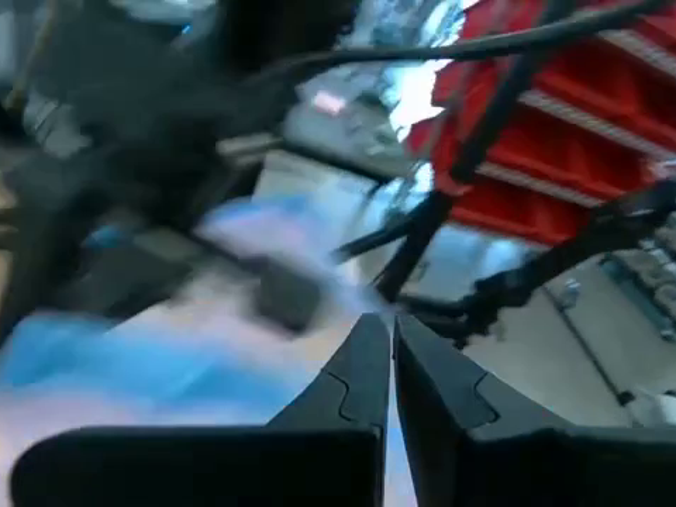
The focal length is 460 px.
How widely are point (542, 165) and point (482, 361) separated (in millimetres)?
983

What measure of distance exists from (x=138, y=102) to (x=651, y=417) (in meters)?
2.979

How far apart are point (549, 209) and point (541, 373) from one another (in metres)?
0.875

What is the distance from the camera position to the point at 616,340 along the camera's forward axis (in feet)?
9.395

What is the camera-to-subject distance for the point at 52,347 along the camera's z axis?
0.571 ft

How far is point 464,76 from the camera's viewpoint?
2246mm

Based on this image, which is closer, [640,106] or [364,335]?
[364,335]

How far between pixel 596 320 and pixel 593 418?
0.950m

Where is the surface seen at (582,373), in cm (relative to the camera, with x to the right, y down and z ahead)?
(135.7, 66.8, 246.4)

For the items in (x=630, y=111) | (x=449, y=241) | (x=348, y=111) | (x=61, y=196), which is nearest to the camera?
(x=61, y=196)

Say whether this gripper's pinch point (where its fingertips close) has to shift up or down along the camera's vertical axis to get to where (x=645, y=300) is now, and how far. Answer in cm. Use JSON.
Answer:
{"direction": "down", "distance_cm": 32.8}

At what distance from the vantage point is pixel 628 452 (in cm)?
3.4

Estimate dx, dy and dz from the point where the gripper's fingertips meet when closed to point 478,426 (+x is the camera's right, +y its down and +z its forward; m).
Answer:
(0.004, 0.002, -0.051)

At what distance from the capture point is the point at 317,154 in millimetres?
1059

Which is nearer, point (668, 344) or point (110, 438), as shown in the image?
point (110, 438)

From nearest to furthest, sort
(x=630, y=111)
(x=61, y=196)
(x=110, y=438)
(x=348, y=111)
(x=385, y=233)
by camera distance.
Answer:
(x=110, y=438)
(x=61, y=196)
(x=385, y=233)
(x=348, y=111)
(x=630, y=111)

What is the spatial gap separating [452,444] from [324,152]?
1.030m

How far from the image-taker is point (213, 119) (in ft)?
0.549

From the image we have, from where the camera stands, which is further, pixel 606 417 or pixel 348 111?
pixel 606 417

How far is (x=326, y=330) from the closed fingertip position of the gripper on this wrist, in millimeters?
81

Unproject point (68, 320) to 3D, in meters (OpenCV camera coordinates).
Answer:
(-0.102, 0.025, 0.176)

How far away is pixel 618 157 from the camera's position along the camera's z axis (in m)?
2.336

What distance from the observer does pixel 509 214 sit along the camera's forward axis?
2.310 meters

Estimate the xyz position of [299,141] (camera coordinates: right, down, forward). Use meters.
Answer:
(-0.087, -0.253, 1.040)

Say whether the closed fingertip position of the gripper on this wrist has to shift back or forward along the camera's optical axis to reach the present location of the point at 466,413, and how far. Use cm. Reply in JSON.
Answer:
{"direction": "back", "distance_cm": 4.8}

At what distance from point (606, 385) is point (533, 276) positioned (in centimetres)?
208.3

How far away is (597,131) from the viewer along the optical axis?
2127mm
